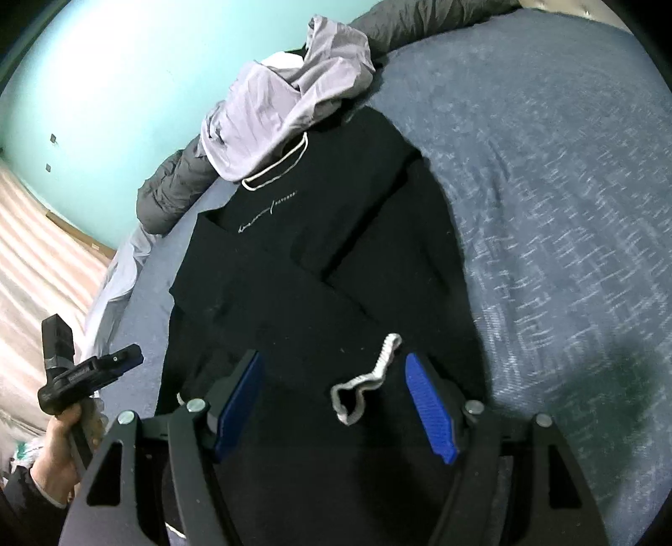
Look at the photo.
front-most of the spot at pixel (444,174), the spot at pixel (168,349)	The spot at pixel (444,174).
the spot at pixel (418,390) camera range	10.0 cm.
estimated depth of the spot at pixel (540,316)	10.5 cm.
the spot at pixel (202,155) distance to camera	74.0 cm.
